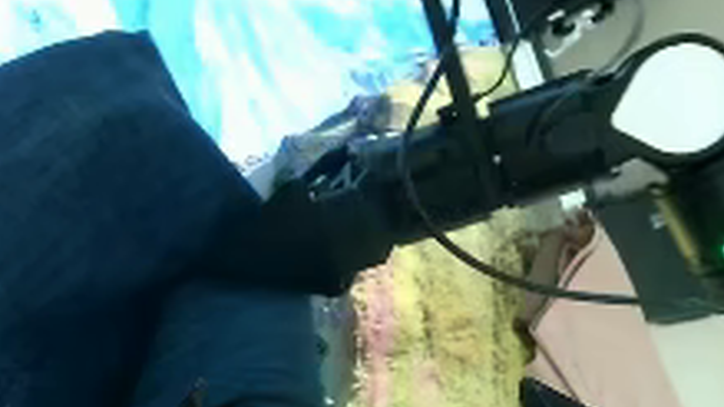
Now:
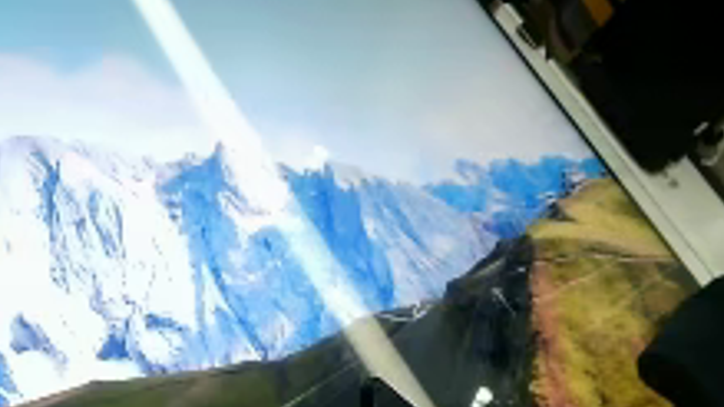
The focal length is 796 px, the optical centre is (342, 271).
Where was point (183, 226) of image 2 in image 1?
out of view
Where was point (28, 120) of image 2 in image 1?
out of view
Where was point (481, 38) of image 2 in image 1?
out of view
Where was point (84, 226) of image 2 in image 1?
out of view
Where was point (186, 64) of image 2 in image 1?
out of view
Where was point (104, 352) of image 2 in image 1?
out of view
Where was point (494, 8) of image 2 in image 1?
out of view
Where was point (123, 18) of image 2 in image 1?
out of view
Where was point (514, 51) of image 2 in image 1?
out of view
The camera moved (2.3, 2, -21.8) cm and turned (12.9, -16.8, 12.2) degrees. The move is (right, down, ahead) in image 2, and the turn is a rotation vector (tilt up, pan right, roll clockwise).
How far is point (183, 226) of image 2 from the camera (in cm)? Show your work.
Match in image 1: out of view, so can't triangulate
Depth: about 65.8 cm
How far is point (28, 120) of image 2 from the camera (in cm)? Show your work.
Match in image 1: out of view, so can't triangulate
Depth: about 64.1 cm
